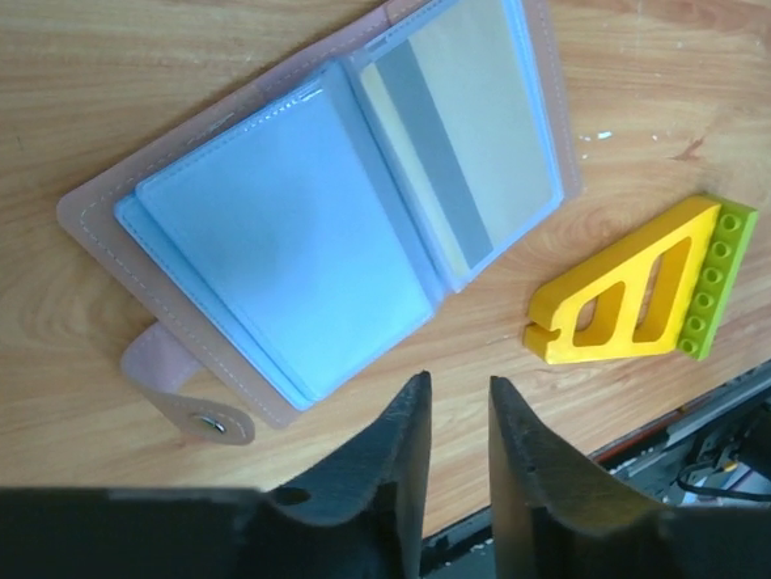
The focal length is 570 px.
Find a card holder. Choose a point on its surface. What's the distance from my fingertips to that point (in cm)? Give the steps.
Where the fingertips would meet: at (459, 386), depth ≈ 14.9 cm
Card holder: at (317, 210), depth ≈ 16.7 cm
Ahead = object depth - fingertip depth = 16.7 - 14.9 = 1.8 cm
Right of the fingertips ≈ -4.2 cm
Down from the fingertips ≈ -5.0 cm
Distance = √(ahead² + right² + down²) = √(1.8² + (-4.2)² + (-5.0)²) = 6.8 cm
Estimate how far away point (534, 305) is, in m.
0.265
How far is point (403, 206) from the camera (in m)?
0.185
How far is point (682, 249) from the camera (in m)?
0.313
